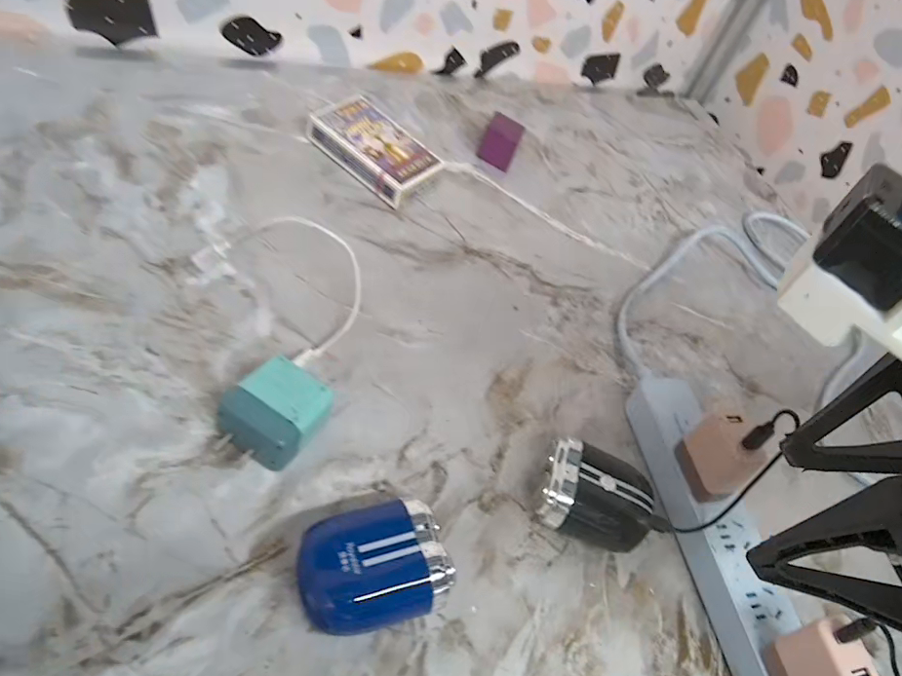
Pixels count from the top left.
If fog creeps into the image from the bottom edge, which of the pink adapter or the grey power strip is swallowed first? the grey power strip
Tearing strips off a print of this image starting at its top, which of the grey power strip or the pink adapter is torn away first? the pink adapter
